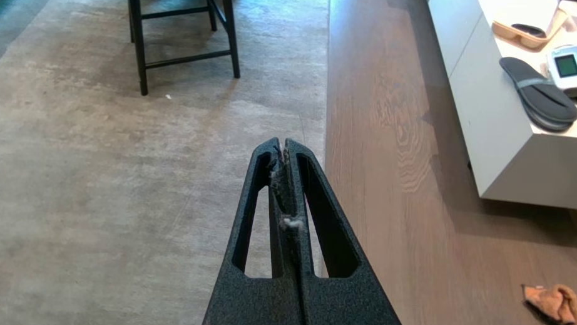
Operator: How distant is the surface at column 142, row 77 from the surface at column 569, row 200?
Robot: roughly 151.3 cm
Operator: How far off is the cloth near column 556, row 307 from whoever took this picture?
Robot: roughly 116.8 cm
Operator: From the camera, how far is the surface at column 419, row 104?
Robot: roughly 175.2 cm
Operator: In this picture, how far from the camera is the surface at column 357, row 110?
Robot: roughly 168.7 cm
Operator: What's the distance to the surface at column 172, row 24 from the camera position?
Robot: roughly 194.3 cm
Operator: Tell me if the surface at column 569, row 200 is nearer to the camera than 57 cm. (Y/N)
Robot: N
